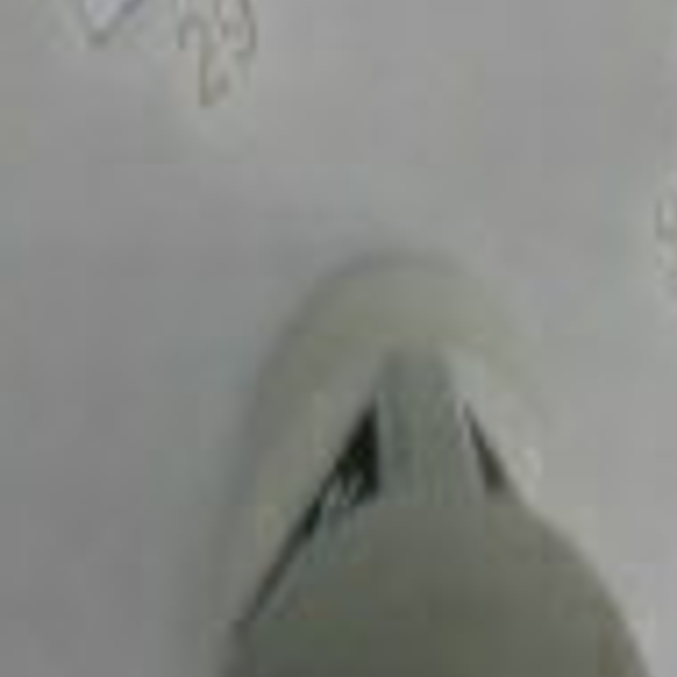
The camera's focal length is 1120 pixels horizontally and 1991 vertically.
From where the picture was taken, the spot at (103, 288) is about 144 millimetres away.
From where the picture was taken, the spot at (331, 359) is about 143 millimetres away.
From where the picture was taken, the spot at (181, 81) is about 141 millimetres away.
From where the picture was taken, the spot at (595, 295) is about 145 millimetres away.
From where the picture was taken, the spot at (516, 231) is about 144 millimetres away.
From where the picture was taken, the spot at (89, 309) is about 145 millimetres away.
